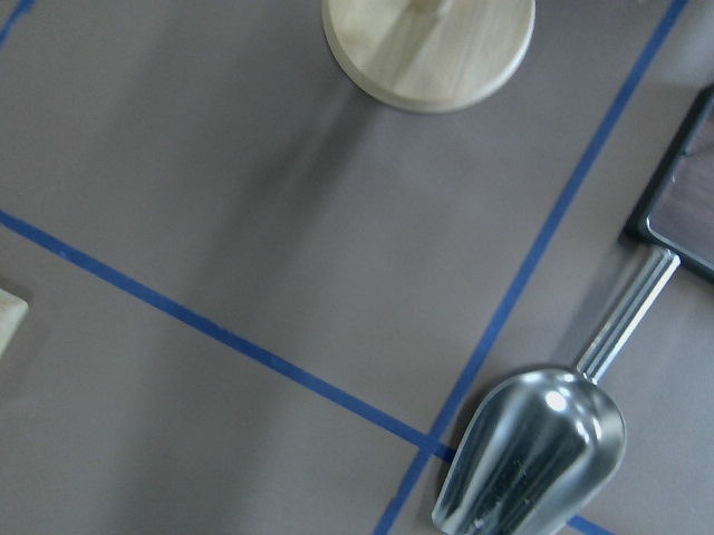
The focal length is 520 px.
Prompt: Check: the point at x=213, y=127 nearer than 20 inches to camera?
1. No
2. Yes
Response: 2

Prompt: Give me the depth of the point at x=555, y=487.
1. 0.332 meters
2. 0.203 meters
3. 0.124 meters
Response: 1

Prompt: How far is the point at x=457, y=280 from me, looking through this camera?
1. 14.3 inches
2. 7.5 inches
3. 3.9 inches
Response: 1

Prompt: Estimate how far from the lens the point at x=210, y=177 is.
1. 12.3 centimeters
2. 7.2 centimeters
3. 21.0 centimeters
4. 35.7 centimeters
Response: 4

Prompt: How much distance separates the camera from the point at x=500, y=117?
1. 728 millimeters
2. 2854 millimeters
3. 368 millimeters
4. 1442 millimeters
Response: 3

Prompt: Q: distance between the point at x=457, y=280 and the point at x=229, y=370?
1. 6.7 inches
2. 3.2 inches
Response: 1

